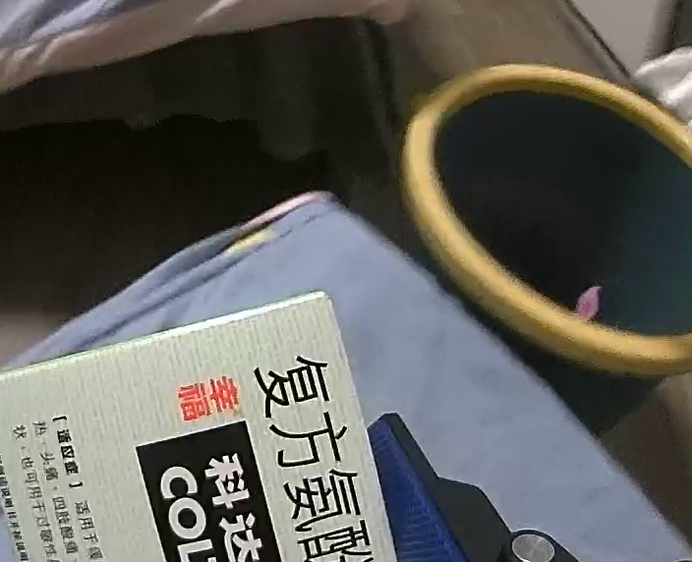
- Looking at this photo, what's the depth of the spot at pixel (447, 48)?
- 38.5 inches
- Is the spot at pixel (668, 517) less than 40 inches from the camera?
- Yes
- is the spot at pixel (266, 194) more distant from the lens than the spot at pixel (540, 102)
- Yes
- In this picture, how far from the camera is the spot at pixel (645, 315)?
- 19.0 inches
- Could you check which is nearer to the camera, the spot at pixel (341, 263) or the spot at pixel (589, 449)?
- The spot at pixel (589, 449)
